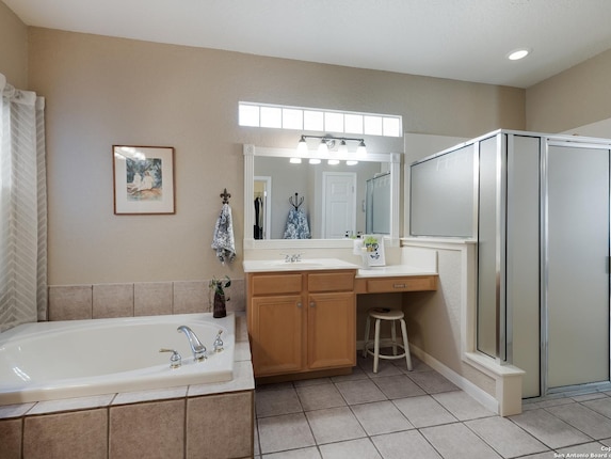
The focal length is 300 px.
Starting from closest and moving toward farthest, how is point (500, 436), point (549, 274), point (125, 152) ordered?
1. point (500, 436)
2. point (549, 274)
3. point (125, 152)

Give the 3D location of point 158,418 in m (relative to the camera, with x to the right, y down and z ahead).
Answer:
(-0.66, 0.84, 1.34)

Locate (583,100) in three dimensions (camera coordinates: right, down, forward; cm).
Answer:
(257, -119, 279)

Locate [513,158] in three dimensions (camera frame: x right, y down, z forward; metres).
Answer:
(1.37, -0.47, 1.99)

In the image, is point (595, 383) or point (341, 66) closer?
point (595, 383)

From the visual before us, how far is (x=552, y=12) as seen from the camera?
2.12m

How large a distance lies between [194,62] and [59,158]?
134cm

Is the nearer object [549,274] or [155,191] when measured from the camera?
[549,274]

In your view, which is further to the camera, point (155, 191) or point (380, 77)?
point (380, 77)

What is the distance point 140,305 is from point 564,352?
324 cm

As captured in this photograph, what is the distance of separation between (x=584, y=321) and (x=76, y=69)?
428 cm

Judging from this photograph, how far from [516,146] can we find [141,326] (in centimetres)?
291

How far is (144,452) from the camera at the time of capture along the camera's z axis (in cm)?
133

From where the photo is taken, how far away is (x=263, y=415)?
193 centimetres

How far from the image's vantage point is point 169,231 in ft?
8.40

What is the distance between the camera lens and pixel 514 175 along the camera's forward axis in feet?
6.55

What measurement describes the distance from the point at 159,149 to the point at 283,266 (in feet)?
4.65

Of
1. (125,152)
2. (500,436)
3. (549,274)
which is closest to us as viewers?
(500,436)

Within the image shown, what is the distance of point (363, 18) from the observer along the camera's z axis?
7.26 feet

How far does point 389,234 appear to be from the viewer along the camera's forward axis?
305cm

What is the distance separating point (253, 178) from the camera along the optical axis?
105 inches

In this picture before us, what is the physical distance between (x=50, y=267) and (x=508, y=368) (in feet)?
11.2

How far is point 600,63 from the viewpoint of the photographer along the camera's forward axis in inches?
104
